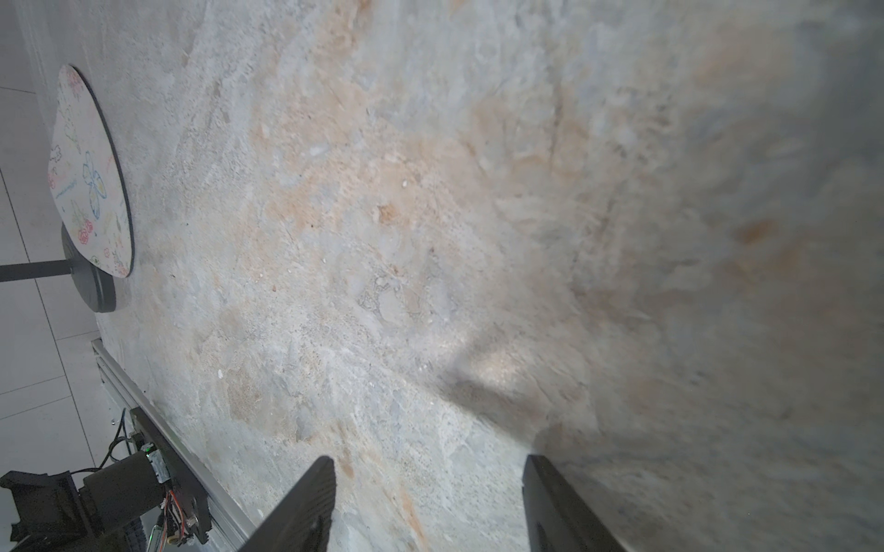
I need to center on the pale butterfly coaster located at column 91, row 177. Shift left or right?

left

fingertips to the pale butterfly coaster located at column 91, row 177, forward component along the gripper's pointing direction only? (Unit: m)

0.261 meters

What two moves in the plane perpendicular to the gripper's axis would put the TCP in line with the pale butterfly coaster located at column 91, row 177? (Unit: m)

0.346 meters left, 0.042 meters up

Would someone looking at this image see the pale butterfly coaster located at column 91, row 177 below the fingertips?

no

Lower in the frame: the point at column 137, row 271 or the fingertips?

the fingertips

